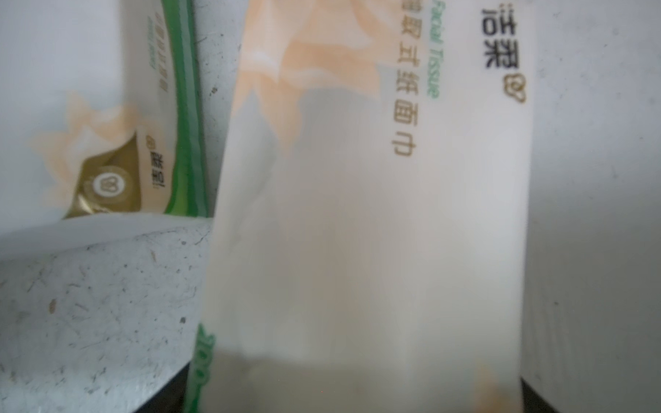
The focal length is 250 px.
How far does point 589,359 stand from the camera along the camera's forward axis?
114 millimetres

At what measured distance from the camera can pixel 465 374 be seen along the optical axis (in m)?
0.07

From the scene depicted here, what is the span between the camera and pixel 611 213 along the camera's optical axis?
12.2cm

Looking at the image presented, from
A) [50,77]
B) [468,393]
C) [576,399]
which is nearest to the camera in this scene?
[468,393]

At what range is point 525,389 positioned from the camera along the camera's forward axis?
5.9 cm

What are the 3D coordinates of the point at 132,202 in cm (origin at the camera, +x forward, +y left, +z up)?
(8.4, 6.6, 0.1)

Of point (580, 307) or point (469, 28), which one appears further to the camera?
point (580, 307)

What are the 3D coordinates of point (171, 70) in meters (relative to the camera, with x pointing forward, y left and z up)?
(0.115, 0.073, 0.059)

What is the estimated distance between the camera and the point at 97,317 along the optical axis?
0.13 metres

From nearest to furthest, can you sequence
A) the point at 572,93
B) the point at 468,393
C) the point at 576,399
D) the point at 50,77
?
the point at 468,393 < the point at 50,77 < the point at 576,399 < the point at 572,93

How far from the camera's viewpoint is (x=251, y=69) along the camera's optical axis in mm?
75

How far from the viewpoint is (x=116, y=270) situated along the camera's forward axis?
134 mm

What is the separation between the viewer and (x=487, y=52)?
0.07 metres

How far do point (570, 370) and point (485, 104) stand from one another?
129mm

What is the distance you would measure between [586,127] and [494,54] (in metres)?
0.11

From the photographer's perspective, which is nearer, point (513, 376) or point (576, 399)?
point (513, 376)

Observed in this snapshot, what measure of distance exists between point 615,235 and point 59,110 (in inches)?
9.58

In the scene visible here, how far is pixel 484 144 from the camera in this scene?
73 mm

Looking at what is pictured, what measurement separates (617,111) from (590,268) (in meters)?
0.09

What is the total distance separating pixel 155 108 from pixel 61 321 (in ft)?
0.39

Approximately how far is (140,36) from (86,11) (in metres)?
0.02

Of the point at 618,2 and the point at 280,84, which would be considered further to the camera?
the point at 618,2

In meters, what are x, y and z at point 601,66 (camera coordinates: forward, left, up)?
(0.135, -0.158, 0.076)
